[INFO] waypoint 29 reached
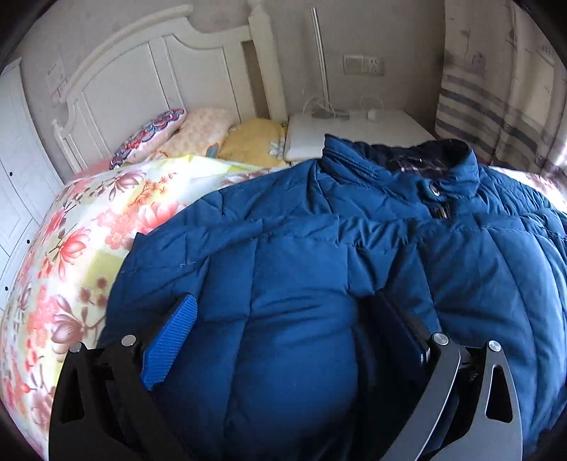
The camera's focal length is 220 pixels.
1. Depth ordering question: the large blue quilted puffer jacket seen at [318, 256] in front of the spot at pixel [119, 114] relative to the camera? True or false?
true
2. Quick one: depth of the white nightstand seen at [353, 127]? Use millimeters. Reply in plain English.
Approximately 663 mm.
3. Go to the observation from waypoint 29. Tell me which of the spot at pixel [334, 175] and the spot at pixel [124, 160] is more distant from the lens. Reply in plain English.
The spot at pixel [124, 160] is further away.
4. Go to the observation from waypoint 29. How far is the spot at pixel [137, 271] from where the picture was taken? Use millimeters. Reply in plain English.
That's 128 mm.
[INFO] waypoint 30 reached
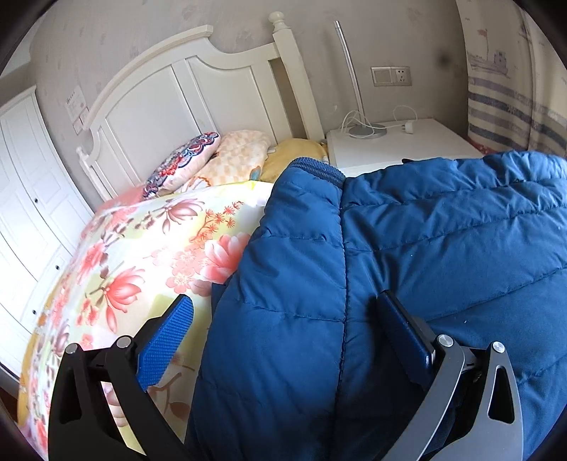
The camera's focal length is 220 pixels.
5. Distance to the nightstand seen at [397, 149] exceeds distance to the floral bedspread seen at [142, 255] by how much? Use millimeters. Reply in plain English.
My estimate is 382 mm.
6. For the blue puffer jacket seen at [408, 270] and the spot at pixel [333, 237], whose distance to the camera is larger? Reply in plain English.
the spot at pixel [333, 237]
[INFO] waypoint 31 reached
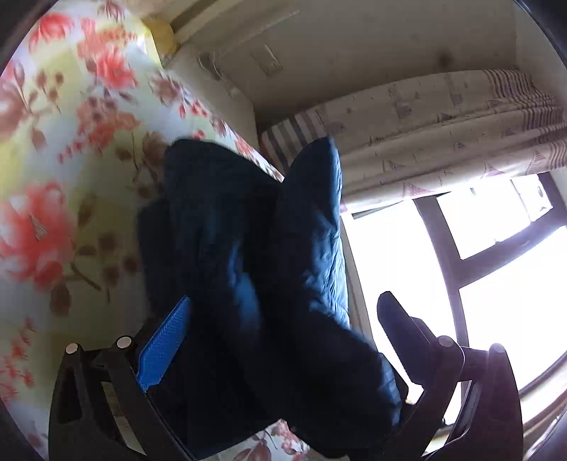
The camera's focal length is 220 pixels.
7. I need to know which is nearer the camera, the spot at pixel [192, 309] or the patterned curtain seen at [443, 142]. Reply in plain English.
The spot at pixel [192, 309].
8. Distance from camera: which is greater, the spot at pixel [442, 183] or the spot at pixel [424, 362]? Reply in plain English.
The spot at pixel [442, 183] is deeper.
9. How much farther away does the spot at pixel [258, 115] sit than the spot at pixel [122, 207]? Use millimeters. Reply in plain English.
Around 957 mm deeper.
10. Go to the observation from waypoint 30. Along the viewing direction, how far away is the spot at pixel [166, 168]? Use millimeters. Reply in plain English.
650 mm from the camera.
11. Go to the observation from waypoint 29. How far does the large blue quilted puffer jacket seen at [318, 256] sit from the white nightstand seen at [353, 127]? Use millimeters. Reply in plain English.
Approximately 688 mm.
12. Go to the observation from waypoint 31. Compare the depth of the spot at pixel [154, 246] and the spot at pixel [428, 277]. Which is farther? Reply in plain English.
The more distant is the spot at pixel [428, 277].
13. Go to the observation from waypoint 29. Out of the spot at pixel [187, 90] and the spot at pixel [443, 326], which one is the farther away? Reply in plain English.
That would be the spot at pixel [187, 90].
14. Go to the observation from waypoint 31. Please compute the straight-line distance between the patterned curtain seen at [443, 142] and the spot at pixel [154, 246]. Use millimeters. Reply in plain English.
Close to 985 mm.
